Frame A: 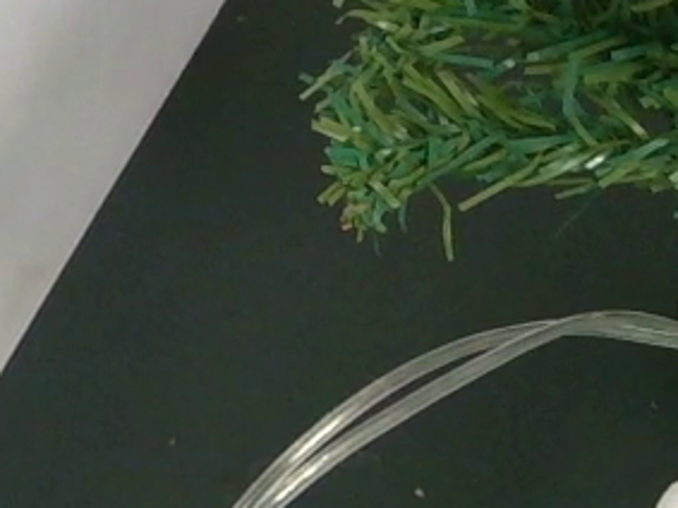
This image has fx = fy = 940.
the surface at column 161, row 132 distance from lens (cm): 52.3
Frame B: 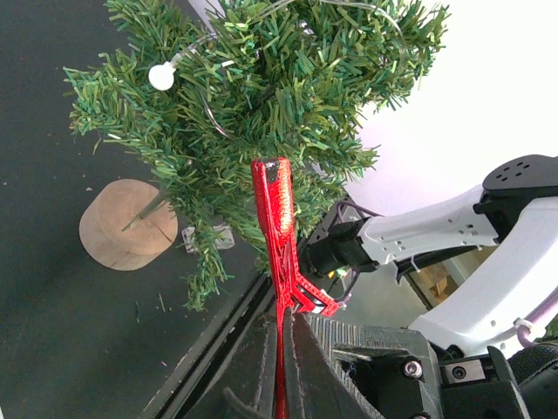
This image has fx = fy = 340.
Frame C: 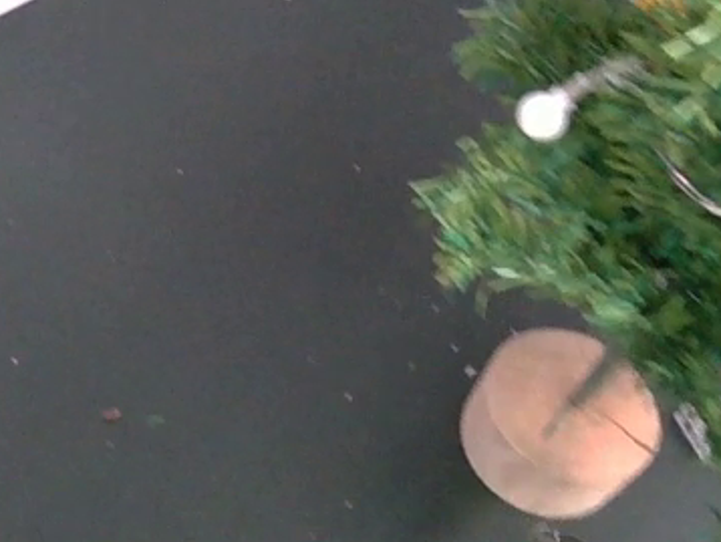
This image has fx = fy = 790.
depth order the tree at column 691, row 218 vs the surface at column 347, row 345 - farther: surface at column 347, row 345
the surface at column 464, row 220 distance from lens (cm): 29.1
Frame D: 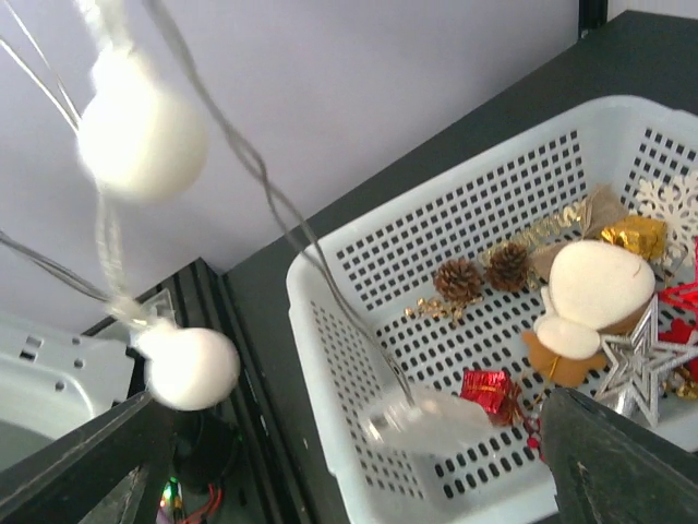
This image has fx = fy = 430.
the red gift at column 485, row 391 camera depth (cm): 32.3
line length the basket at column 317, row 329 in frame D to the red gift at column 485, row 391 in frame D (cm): 14.0
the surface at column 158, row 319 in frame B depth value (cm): 39.6
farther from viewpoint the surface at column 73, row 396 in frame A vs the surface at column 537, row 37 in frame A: surface at column 73, row 396 in frame A
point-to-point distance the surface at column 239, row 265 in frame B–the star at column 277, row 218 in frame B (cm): 43.0
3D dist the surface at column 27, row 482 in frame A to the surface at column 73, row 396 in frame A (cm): 4.7
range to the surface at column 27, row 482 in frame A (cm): 43.9
